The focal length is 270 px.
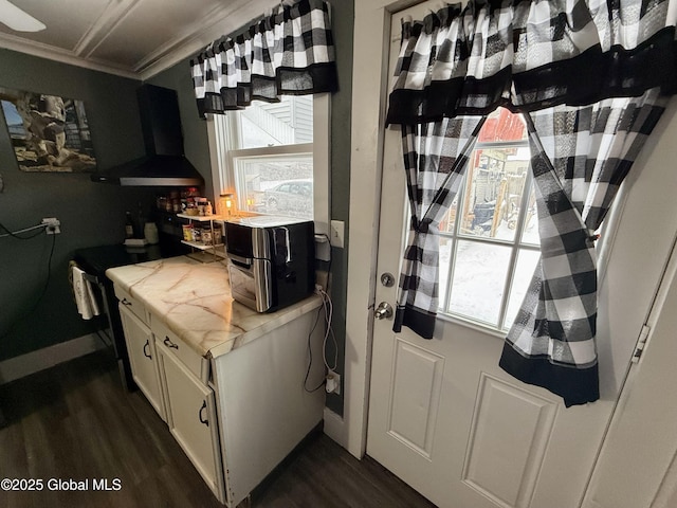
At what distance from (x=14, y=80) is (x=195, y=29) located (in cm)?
126

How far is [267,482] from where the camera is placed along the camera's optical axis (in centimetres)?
124

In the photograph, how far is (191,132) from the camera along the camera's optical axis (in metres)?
1.86

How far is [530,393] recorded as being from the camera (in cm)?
87

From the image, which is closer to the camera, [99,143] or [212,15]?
[212,15]

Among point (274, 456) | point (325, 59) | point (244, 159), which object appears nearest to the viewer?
point (325, 59)

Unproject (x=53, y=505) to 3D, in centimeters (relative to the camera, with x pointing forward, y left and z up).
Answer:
(116, 124, -109)

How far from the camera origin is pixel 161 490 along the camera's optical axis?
4.01 feet

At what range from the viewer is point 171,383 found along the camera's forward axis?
1.25 metres

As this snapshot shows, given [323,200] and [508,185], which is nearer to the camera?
[508,185]

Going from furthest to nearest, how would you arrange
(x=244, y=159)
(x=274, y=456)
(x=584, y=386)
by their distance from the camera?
(x=244, y=159) > (x=274, y=456) > (x=584, y=386)

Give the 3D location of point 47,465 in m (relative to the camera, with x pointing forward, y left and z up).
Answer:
(1.32, 1.45, -1.05)

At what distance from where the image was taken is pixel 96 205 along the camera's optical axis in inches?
80.7

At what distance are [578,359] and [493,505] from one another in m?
0.74

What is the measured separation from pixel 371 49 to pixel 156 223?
212 cm

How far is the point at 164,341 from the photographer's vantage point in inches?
47.9

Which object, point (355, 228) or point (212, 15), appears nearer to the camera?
point (355, 228)

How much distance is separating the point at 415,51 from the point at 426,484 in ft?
5.63

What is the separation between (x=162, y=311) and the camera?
1.09m

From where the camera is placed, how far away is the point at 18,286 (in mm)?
1837

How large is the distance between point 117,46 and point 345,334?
7.36 ft

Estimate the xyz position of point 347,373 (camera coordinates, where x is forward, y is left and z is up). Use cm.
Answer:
(133, -4, -59)

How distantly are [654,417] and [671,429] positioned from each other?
0.11ft
